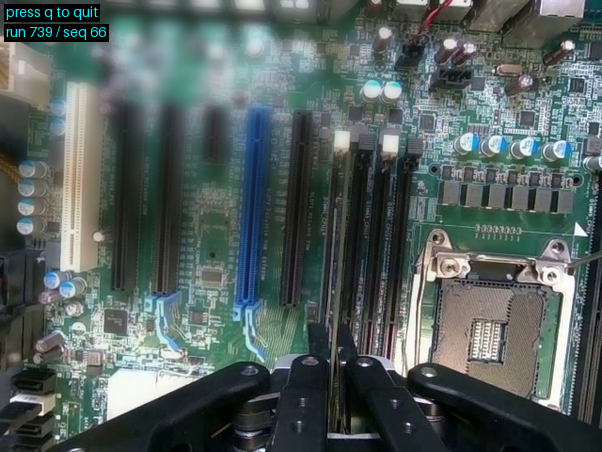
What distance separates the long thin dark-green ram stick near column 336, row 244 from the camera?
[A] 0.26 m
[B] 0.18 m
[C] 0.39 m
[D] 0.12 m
B

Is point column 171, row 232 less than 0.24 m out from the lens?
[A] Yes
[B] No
A

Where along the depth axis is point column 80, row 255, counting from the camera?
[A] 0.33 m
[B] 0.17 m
B

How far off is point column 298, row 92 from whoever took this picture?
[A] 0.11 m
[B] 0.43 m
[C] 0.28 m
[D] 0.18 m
D

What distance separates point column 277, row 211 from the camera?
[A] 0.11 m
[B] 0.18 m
B

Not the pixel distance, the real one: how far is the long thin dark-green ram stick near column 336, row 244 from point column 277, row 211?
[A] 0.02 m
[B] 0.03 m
B

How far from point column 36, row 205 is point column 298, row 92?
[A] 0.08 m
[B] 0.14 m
B

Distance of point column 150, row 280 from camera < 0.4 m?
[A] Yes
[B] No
A

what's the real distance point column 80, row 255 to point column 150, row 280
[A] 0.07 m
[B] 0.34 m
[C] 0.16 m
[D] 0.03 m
D

